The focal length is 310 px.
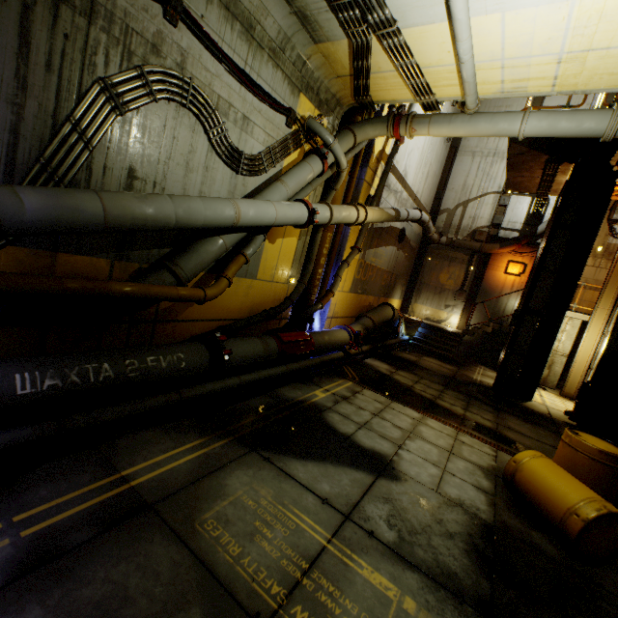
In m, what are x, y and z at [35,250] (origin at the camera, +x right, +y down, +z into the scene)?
(-3.63, -0.77, 4.10)

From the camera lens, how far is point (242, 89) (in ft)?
19.4

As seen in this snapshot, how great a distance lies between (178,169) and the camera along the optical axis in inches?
211

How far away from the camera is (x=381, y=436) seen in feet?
18.5

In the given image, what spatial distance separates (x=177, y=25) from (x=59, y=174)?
287 cm

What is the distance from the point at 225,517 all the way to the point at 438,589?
2195 millimetres

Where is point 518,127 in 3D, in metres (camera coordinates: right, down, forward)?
(4.55, -3.94, 6.72)

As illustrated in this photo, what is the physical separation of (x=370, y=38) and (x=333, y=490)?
7718mm

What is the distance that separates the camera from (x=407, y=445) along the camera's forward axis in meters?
5.58

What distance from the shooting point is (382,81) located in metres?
7.16

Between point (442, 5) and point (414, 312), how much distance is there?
51.9 feet

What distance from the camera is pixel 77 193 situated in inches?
133

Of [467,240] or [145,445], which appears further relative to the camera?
[467,240]

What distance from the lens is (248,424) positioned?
194 inches

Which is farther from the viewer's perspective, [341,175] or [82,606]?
[341,175]

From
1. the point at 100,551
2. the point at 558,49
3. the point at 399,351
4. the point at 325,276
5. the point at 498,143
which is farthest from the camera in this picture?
the point at 498,143

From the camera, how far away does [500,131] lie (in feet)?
22.8

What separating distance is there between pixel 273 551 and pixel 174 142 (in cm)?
587

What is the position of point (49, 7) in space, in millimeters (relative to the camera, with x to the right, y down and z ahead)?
(-2994, -3485, 3568)

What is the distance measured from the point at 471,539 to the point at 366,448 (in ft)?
5.84

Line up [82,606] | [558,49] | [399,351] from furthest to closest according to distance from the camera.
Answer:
[399,351] > [558,49] > [82,606]

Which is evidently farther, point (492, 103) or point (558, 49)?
point (492, 103)

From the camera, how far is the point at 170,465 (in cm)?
364
